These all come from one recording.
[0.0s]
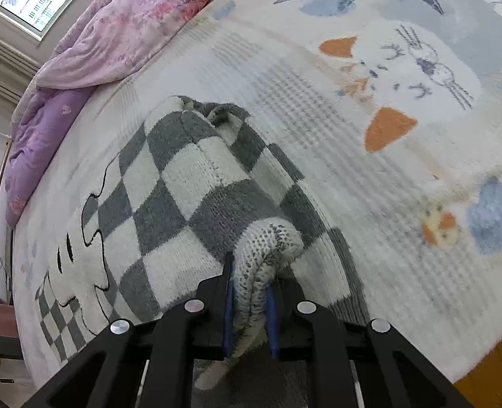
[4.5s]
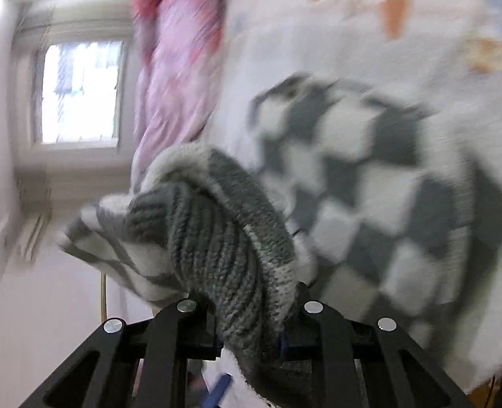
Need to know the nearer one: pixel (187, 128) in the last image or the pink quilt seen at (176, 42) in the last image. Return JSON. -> {"answer": "pink quilt seen at (176, 42) in the last image"}
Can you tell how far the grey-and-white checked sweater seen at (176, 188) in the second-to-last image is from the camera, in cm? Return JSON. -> {"answer_cm": 16.6}
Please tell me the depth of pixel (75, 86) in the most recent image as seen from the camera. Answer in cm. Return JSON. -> {"answer_cm": 236.9}
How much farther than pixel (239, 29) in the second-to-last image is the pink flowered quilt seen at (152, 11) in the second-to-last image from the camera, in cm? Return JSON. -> {"answer_cm": 7.5}
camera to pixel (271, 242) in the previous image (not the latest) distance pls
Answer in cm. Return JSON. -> {"answer_cm": 10.8}
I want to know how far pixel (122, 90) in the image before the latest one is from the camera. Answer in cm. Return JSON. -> {"answer_cm": 47.3}
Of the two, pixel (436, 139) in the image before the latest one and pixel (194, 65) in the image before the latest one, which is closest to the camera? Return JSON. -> {"answer": "pixel (436, 139) in the image before the latest one"}
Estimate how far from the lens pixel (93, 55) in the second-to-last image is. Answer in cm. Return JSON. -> {"answer_cm": 49.2}
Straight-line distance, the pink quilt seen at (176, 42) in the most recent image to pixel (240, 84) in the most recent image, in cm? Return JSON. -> {"answer_cm": 34.4}
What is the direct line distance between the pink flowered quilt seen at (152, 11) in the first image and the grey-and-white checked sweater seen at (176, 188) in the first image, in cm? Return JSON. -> {"answer_cm": 54.0}
